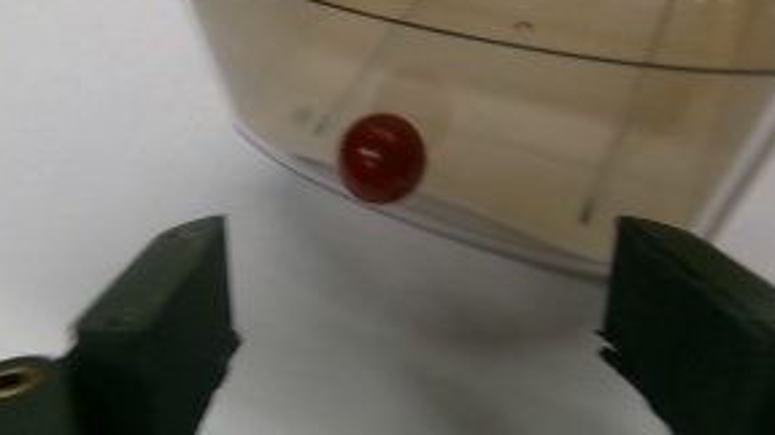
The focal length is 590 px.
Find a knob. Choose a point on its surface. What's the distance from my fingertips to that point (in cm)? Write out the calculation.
Where the fingertips would meet: at (418, 252), depth: about 11.2 cm
Knob: at (382, 158), depth: about 11.7 cm
Ahead = object depth - fingertip depth = 11.7 - 11.2 = 0.5 cm
Right of the fingertips: about -0.7 cm
Down from the fingertips: about -1.9 cm
Distance = sqrt(ahead^2 + right^2 + down^2) = sqrt(0.5^2 + (-0.7)^2 + (-1.9)^2) = 2.1 cm
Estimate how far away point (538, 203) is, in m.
0.16
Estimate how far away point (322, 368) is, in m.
0.15
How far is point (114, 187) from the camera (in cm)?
19.4
